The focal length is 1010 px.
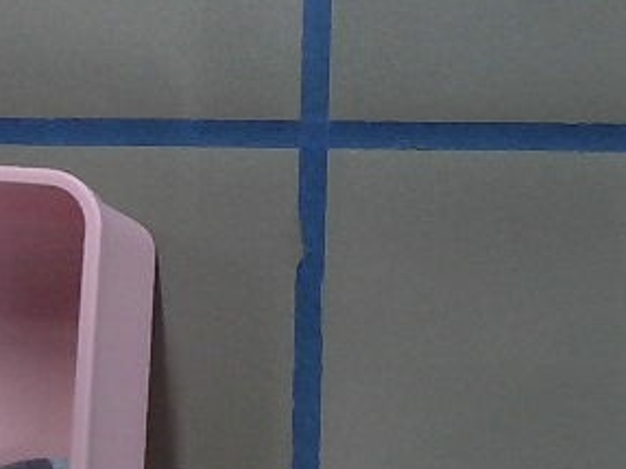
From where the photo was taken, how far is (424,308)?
0.360 meters

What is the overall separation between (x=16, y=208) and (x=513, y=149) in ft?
0.565

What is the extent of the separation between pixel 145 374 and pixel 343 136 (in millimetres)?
109

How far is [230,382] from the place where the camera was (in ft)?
1.196

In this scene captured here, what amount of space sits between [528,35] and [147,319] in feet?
0.554

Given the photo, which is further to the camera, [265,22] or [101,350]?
[265,22]

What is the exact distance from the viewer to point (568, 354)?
357 mm

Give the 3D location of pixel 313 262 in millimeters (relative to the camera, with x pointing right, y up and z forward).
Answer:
(0, -10, 363)

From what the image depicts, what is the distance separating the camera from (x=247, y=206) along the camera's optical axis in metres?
0.365

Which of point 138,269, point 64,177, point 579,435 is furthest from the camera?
point 579,435

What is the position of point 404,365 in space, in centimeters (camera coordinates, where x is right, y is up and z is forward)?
(3.3, -4.6, 36.0)

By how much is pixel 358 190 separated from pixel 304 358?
2.49 inches

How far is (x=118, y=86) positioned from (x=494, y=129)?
5.42 inches

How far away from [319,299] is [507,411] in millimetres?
77

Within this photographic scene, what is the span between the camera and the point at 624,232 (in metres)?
0.356

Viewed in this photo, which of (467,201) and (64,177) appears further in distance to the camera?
(467,201)

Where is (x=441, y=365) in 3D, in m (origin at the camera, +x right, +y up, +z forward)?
(0.046, -0.046, 0.359)

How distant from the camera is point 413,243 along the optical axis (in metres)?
0.361

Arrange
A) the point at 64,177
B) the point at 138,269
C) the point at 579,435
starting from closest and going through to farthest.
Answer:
the point at 64,177
the point at 138,269
the point at 579,435

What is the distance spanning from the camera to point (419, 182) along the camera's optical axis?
36.1 cm

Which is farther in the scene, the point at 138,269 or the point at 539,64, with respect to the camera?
the point at 539,64

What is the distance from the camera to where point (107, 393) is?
0.289 m

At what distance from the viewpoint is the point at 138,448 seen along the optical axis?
346 mm
